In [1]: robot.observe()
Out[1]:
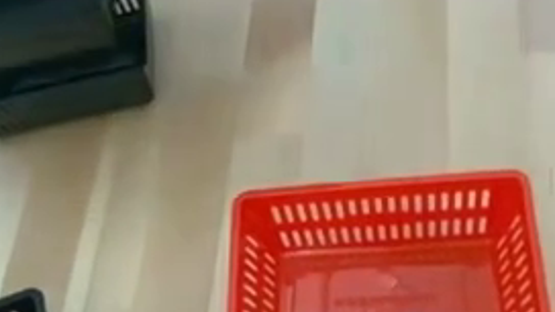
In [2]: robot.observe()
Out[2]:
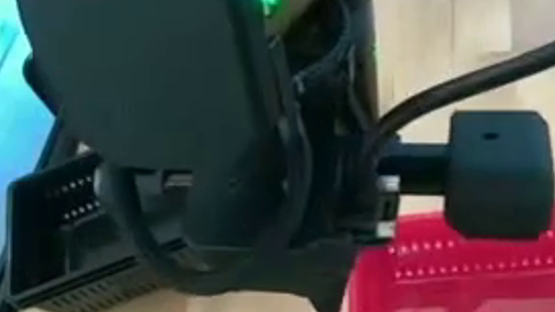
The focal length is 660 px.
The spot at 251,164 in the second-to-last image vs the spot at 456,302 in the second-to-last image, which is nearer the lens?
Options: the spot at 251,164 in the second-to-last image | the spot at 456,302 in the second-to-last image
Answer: the spot at 456,302 in the second-to-last image
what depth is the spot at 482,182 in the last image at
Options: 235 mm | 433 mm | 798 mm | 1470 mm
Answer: 235 mm
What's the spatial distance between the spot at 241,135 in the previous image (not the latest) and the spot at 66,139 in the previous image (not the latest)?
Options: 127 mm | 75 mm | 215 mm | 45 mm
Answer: 127 mm
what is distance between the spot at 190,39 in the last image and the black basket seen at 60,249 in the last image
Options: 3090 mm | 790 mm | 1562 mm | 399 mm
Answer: 399 mm
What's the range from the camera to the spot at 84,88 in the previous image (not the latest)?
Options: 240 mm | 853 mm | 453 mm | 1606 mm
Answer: 453 mm
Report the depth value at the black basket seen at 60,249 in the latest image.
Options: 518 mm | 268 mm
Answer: 518 mm
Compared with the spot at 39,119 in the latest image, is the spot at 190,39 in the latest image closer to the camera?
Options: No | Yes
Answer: Yes
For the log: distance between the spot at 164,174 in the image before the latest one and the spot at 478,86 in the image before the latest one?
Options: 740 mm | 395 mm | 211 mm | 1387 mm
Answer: 211 mm
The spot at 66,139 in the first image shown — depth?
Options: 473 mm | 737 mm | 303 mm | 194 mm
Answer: 473 mm
